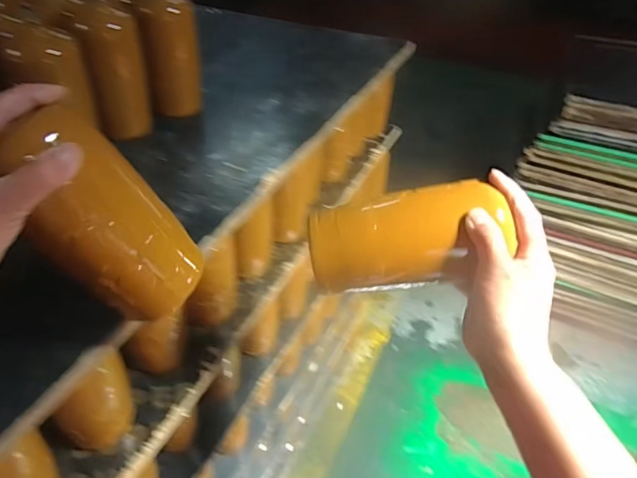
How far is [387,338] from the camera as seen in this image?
1.680 meters

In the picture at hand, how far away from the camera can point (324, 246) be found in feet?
1.281

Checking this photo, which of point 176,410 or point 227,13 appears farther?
point 227,13

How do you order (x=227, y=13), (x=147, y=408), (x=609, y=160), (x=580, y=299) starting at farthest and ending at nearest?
(x=580, y=299)
(x=609, y=160)
(x=227, y=13)
(x=147, y=408)

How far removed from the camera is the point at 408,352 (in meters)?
1.659

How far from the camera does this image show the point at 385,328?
5.562 feet

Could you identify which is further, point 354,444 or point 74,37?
point 354,444

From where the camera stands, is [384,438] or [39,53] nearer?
[39,53]

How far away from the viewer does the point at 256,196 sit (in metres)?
0.540

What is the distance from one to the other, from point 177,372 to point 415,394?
1.086m

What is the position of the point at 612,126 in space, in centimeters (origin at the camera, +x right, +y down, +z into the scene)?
(79.0, -31.2, 133.2)

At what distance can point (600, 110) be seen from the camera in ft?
4.334

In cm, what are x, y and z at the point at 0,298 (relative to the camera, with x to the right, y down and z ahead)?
(-27.4, 5.2, 36.9)

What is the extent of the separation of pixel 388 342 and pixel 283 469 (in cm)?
59.1

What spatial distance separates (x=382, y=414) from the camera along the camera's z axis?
1.500 metres

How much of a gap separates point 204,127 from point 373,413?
3.787 feet

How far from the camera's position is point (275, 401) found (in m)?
0.976

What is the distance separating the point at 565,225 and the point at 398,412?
795mm

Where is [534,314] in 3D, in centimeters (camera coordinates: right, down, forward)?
(15.7, 5.4, 36.4)

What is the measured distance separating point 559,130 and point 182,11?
1175 mm

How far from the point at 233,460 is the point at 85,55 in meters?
0.749

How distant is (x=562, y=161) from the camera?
4.663 feet

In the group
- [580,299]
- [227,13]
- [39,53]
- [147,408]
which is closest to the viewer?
[39,53]
